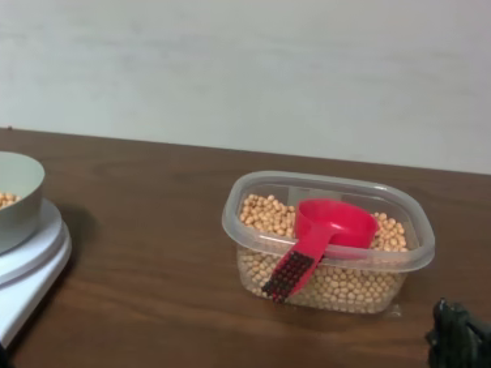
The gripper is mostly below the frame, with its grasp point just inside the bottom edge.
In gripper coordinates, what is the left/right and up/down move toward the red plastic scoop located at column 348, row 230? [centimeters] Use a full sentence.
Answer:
The sideways and vertical offset from the gripper's axis to the red plastic scoop located at column 348, row 230 is 11.2 centimeters to the right and 8.5 centimeters down.
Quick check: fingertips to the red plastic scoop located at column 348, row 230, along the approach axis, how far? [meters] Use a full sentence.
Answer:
Projected onto the approach axis, the distance from the fingertips to the red plastic scoop located at column 348, row 230 comes to 0.231 meters.
